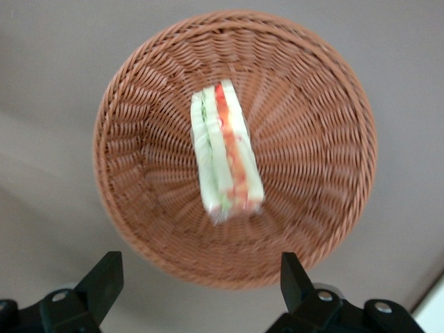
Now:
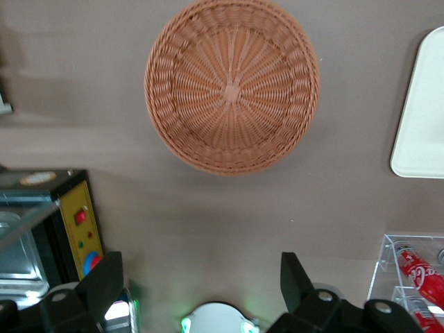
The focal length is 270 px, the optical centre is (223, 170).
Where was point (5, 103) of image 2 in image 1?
out of view
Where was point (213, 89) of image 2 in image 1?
hidden
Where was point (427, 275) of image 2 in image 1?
out of view
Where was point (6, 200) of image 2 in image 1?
out of view
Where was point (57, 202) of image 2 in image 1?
out of view
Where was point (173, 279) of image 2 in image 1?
out of view
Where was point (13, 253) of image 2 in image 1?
out of view
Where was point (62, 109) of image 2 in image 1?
out of view
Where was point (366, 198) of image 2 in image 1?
out of view
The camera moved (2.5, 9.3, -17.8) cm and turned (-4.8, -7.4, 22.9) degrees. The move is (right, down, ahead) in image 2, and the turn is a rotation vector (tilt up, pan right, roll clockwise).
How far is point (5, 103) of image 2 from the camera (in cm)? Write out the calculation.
Same point in image 1: out of view, so can't triangulate
Estimated depth ≈ 54.0 cm
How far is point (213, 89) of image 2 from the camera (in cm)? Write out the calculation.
Same point in image 1: hidden, so can't triangulate
Estimated depth ≈ 49.5 cm
